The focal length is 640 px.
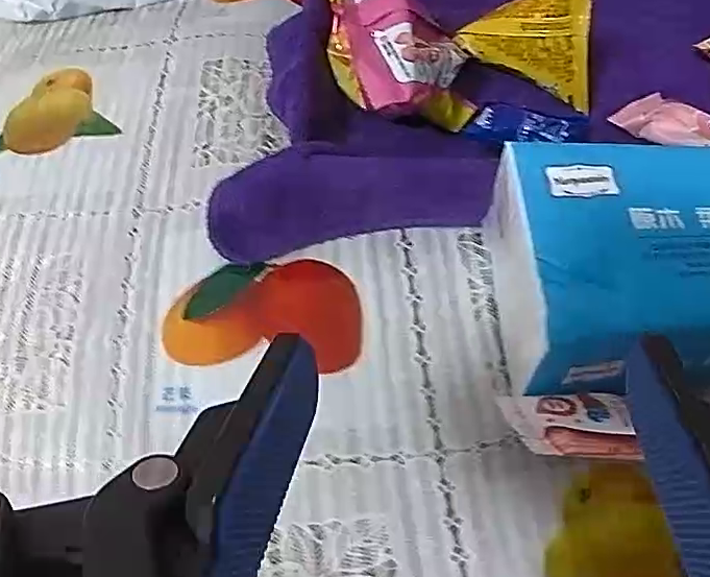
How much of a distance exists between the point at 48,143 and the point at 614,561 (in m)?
0.325

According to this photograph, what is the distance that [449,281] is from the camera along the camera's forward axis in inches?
10.58

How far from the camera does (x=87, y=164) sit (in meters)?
0.302

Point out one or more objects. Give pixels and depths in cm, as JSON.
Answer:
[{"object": "yellow triangle pack", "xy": [535, 38], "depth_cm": 29.5}, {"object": "blue tissue pack", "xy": [676, 257], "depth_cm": 20.1}, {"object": "purple towel", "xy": [378, 178], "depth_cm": 25.6}, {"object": "pink pack", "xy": [394, 53], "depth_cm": 25.0}]

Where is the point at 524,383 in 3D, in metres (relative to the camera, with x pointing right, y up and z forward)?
(0.059, -0.035, 0.221)

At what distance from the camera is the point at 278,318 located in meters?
0.260

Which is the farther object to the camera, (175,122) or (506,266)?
(175,122)

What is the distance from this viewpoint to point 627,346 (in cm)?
19.9

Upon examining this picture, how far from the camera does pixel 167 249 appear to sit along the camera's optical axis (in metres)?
0.277

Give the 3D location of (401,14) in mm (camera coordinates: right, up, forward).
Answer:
(18, 116, 255)

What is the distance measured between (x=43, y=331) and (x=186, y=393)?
0.238ft

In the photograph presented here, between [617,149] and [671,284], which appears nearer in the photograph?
[671,284]

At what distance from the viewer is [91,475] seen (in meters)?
0.225

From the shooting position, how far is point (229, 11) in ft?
1.189

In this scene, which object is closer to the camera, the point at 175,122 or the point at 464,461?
the point at 464,461

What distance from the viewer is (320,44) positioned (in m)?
0.303

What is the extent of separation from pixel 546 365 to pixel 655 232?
6.2 centimetres

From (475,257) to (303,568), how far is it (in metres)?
0.148
